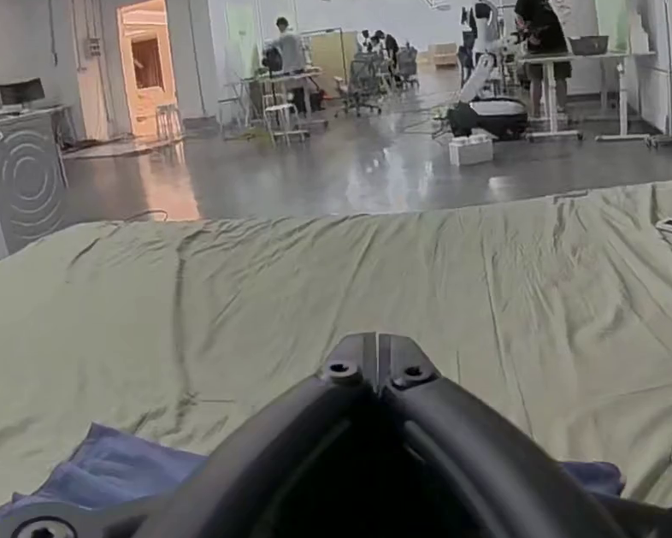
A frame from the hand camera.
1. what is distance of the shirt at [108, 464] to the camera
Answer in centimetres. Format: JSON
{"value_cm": 53.5}
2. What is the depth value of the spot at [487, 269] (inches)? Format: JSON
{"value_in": 35.3}
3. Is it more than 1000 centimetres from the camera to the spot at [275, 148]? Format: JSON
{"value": false}
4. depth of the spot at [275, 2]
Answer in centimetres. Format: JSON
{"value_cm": 719.1}
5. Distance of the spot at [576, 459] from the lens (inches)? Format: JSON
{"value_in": 18.3}
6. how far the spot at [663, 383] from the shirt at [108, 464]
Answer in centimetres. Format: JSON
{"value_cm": 67.4}
